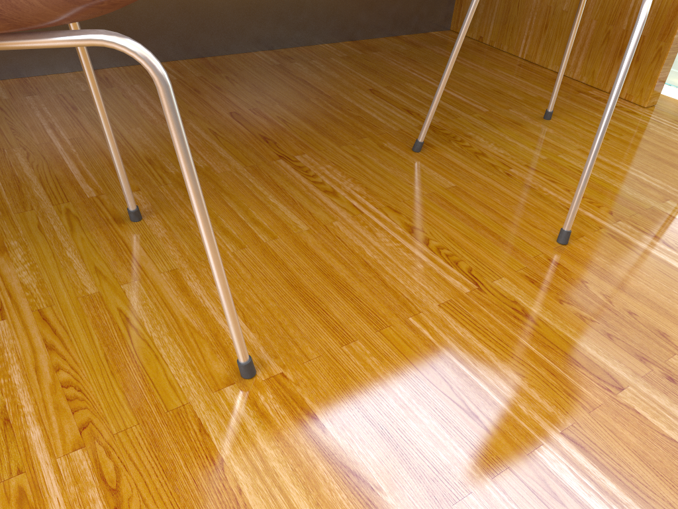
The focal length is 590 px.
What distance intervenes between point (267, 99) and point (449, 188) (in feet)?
1.65

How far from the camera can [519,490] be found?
569mm

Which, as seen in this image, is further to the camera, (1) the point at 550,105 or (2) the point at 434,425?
(1) the point at 550,105

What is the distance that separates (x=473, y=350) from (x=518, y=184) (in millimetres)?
477

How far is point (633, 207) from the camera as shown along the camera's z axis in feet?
3.48

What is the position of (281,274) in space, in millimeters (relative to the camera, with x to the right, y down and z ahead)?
(-80, 27, 812)

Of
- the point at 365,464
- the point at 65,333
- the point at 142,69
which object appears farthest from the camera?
the point at 142,69

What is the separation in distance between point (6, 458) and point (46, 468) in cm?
4

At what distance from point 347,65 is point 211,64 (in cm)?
35

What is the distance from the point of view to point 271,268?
82 cm

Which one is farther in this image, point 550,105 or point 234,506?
point 550,105

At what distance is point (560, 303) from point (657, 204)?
0.41 m

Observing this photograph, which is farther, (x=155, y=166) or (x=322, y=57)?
(x=322, y=57)

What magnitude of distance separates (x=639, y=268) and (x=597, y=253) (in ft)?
0.21

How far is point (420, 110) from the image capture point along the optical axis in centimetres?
135

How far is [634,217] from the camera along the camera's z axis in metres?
1.03

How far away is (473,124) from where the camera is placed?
1.31 metres

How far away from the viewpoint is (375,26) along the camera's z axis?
1777 millimetres

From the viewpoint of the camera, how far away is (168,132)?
3.74ft

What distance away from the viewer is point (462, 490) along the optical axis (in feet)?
1.85

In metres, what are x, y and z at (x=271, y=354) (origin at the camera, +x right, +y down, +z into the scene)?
(-0.08, 0.12, 0.69)

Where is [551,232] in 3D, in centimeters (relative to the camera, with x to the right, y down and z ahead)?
(35, -4, 96)

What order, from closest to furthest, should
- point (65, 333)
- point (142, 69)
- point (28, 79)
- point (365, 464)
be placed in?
point (365, 464)
point (65, 333)
point (28, 79)
point (142, 69)
